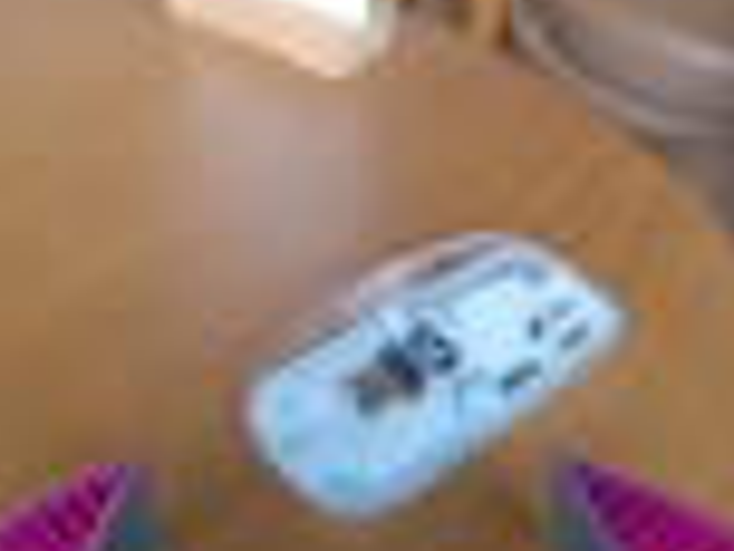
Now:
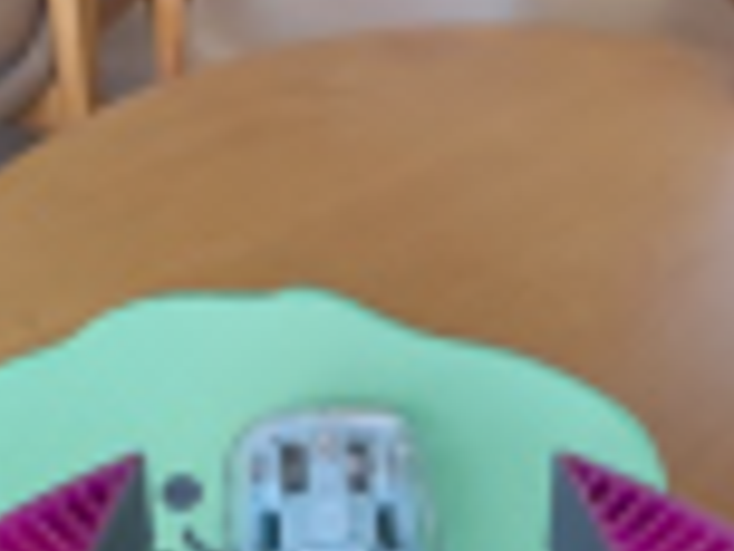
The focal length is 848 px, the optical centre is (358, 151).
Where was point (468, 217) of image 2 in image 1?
out of view
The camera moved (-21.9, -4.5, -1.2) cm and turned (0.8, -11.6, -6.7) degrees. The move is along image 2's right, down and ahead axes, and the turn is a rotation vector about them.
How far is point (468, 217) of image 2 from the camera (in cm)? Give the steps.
Match in image 1: out of view, so can't triangulate
Depth ≈ 36.1 cm
